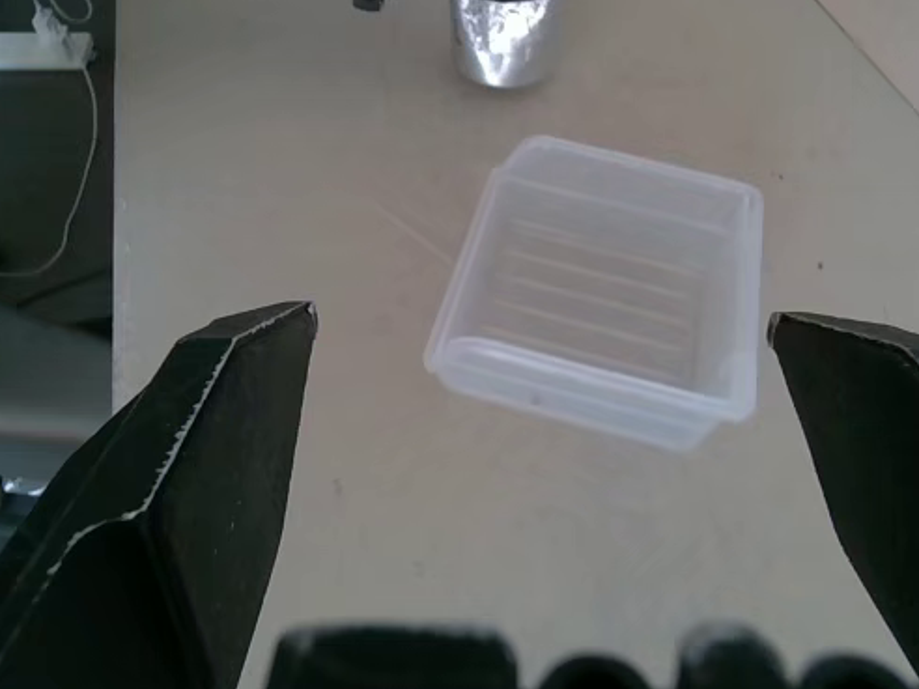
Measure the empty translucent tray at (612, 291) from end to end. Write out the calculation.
True size ≈ 10.9 cm
Opposite edges: (462, 250), (756, 330)
Apparent size = √((756 - 462)² + (330 - 250)²) = 305 px
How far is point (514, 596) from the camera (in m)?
0.229
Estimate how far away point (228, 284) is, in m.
0.286
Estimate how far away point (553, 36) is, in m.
0.349
